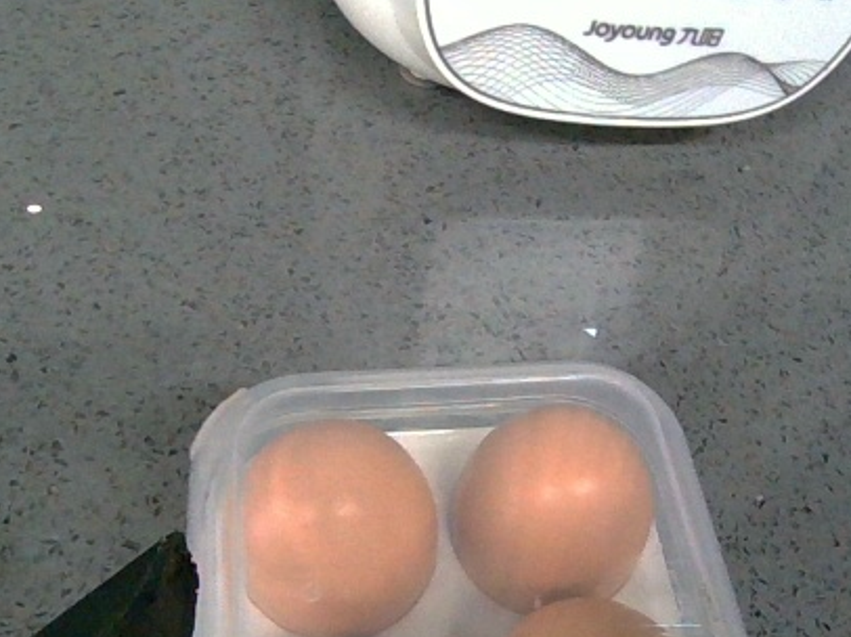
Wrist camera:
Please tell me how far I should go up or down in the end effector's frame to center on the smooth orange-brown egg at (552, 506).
down 25 mm

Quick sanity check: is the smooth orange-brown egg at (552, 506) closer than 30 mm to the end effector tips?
nope

